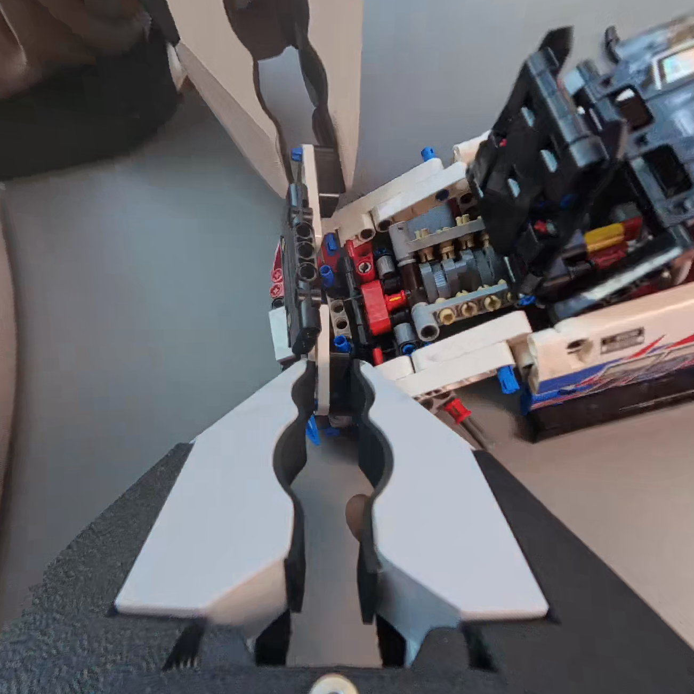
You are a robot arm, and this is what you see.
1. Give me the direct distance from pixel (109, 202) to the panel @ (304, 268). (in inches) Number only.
8.0
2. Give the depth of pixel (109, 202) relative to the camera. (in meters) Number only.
0.283
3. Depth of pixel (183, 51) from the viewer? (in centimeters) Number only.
16.5
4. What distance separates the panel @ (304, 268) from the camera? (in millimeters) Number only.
148
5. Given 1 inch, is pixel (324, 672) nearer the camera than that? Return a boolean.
False
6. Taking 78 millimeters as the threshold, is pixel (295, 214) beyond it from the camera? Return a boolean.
True
